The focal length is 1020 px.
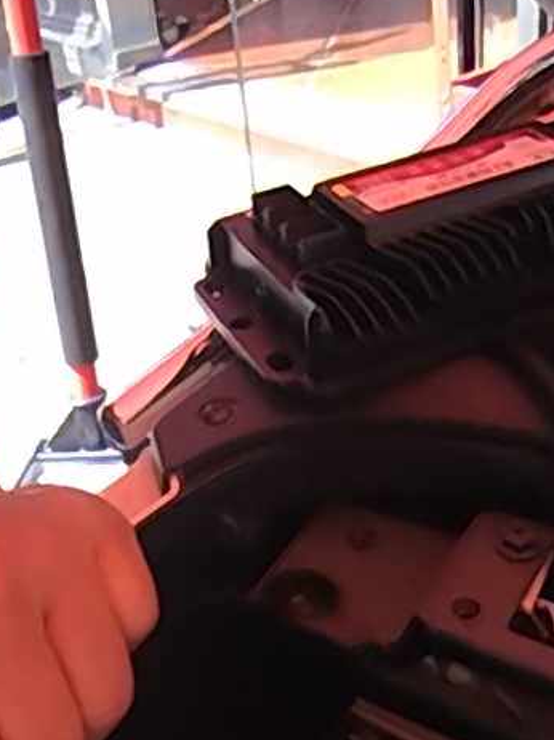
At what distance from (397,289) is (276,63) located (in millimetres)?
2545

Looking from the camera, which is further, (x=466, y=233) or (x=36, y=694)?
(x=466, y=233)

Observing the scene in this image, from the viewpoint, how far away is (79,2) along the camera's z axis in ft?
9.05

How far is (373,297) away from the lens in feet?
1.02

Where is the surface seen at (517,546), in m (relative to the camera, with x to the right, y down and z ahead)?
(0.067, 0.049, 0.285)

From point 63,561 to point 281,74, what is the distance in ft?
8.59

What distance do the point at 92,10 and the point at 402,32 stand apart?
0.87 m

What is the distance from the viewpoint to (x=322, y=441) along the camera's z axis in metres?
0.32

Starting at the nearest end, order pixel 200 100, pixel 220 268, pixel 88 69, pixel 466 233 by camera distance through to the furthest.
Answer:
pixel 466 233 → pixel 220 268 → pixel 200 100 → pixel 88 69

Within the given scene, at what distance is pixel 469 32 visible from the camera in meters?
1.48

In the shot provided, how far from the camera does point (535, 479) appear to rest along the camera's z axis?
0.960 feet

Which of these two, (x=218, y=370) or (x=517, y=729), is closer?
(x=517, y=729)

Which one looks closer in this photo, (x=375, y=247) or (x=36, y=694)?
(x=36, y=694)

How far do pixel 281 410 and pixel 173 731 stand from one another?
0.16 meters

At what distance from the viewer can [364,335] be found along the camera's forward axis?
308mm

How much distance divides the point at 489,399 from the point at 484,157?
97mm

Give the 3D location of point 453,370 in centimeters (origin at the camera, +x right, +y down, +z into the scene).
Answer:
(5.4, 0.0, 30.9)

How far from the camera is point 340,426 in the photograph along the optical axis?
31.1 centimetres

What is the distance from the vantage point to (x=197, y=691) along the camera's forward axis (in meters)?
0.40

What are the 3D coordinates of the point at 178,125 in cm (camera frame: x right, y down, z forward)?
(-24.7, -61.4, 253.2)

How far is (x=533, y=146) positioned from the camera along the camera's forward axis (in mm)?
350

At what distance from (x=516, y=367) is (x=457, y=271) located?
3.5 centimetres

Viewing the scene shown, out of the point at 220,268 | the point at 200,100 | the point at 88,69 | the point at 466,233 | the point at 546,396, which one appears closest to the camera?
the point at 546,396
